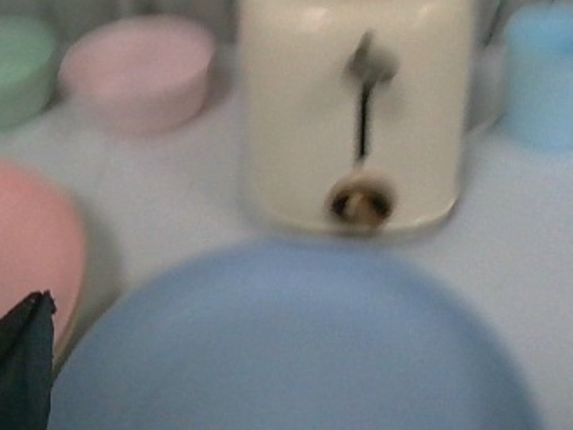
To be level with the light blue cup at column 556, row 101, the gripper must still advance 0.333 meters.
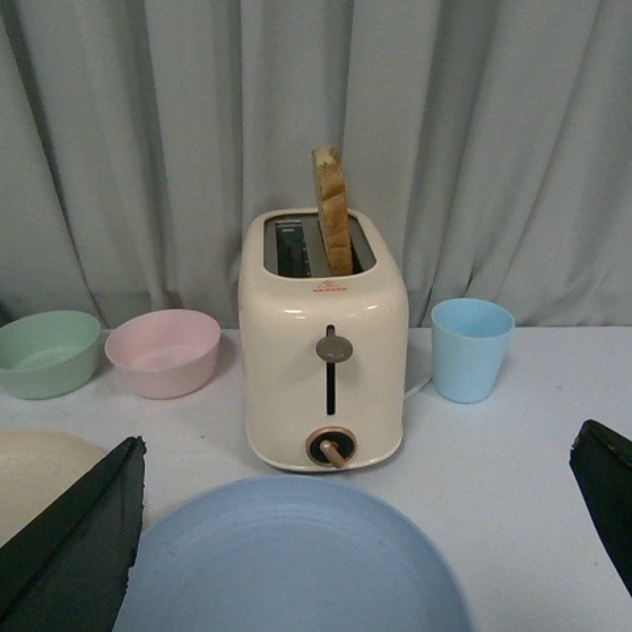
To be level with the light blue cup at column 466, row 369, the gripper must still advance 0.320 meters.
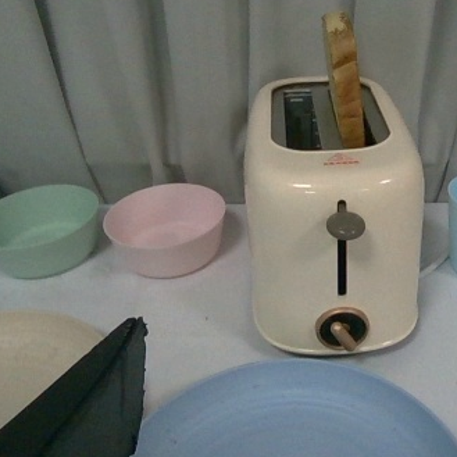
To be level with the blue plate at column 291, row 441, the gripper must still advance 0.158 meters.
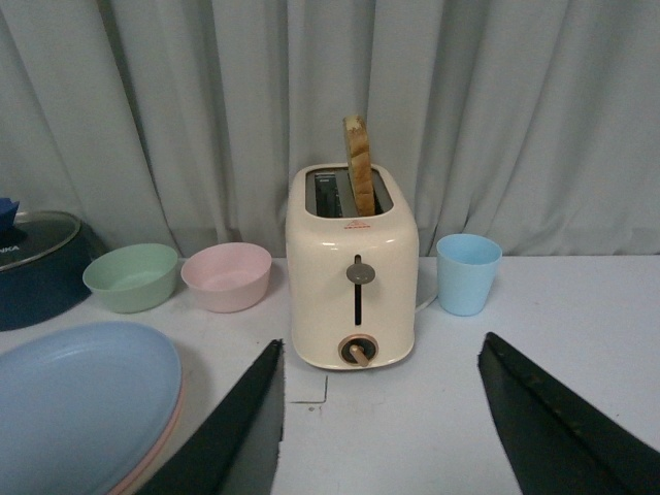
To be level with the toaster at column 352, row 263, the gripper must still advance 0.228 meters.
